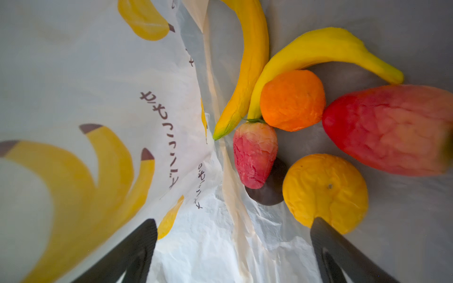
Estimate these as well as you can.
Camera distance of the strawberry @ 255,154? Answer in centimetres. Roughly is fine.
Looks like 17 cm.
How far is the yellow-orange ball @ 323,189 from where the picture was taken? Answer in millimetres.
Around 135 mm.
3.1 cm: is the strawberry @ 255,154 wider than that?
yes
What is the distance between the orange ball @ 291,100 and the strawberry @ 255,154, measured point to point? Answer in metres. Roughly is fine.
~0.06 m
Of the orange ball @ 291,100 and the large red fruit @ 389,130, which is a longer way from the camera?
The orange ball sits farther back.
